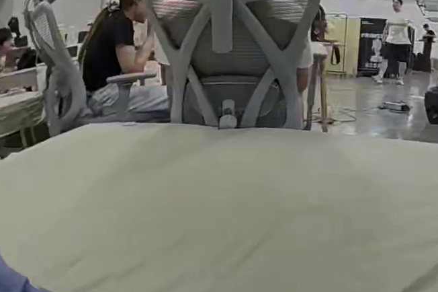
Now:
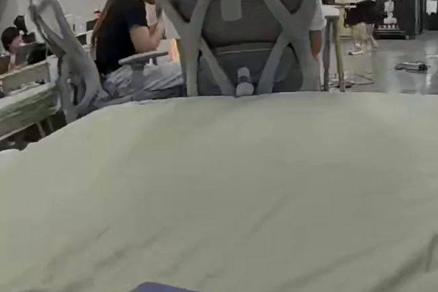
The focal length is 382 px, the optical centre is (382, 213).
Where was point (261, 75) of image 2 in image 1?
[246, 108]
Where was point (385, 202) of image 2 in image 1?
[359, 251]
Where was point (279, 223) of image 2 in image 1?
[254, 266]
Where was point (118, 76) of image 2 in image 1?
[104, 94]
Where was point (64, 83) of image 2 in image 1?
[51, 94]
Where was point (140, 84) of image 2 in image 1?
[125, 104]
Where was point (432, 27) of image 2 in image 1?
[418, 67]
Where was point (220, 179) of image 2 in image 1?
[199, 214]
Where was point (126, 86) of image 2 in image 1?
[111, 105]
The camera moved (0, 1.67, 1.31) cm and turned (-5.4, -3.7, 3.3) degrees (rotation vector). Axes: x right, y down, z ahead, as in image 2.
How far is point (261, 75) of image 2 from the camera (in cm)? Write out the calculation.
Match in image 1: (246, 108)
Lens distortion: too large to triangulate
Depth by eye ≈ 111.1 cm
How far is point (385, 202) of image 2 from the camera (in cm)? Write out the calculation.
Match in image 1: (359, 251)
Lens distortion: small
Corrected for the turn = (359, 251) rotated by (5.4, 3.7, -3.3) degrees = (385, 215)
Parallax in y = 215 - 202 = 13 px
Pixels from centre = 215 - 213 = 2 px
Depth = (focal length × move down - pixels from centre × move ahead) / parallax = (382 × 1.67 - 2 × 1.31) / 13 = (637.94 - 2.62) / 13 = 635.32 / 13 = 48.9 cm
